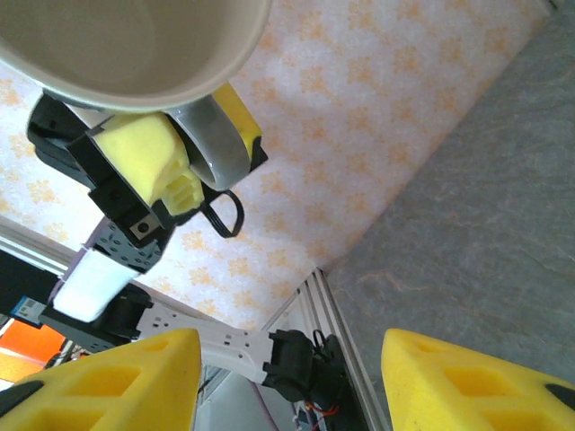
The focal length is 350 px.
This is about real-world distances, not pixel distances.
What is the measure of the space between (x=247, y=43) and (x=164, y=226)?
109mm

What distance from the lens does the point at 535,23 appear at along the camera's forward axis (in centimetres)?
69.1

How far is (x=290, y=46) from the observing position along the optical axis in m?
0.652

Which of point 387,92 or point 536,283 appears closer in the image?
point 536,283

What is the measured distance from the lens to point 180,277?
0.825m

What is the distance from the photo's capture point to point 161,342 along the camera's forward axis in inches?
3.19

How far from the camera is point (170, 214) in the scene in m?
0.171

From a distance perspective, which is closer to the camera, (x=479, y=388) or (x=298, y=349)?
(x=479, y=388)

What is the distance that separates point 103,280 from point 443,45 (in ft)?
2.352

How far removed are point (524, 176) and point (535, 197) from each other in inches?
1.80

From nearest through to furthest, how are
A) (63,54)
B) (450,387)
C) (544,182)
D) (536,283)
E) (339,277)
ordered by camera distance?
(450,387)
(63,54)
(536,283)
(544,182)
(339,277)

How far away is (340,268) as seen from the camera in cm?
77.2

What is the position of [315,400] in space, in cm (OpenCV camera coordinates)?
(3.7, 28.4, 52.8)

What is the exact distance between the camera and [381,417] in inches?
19.20

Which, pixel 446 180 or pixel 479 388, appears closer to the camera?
pixel 479 388

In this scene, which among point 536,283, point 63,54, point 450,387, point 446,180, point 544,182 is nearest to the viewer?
point 450,387

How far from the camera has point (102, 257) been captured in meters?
0.366

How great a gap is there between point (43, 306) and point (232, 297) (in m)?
0.457

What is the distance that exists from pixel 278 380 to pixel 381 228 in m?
0.370

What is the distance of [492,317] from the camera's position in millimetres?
433

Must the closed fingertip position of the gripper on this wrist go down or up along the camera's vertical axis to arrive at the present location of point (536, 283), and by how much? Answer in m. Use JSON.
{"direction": "down", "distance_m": 0.048}

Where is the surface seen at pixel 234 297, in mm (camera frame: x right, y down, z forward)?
(-142, 211, 870)

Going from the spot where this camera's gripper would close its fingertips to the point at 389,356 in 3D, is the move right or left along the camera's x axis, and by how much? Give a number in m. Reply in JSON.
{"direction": "right", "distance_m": 0.024}

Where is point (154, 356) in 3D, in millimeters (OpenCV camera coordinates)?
(-29, 30, 74)

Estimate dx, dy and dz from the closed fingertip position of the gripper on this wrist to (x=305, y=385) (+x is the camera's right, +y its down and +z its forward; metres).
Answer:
(0.020, 0.224, 0.429)

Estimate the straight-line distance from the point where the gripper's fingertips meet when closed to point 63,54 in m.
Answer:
0.157

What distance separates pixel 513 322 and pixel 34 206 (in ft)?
2.819
